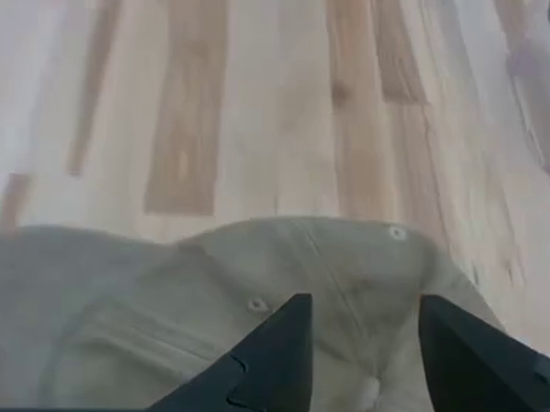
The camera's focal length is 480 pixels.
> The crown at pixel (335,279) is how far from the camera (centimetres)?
18.9 centimetres
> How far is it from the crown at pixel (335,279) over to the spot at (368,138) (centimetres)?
20.8 centimetres
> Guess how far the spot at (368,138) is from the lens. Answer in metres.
0.373 metres
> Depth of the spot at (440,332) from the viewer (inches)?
3.4 inches
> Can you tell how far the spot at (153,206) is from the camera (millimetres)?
331 millimetres
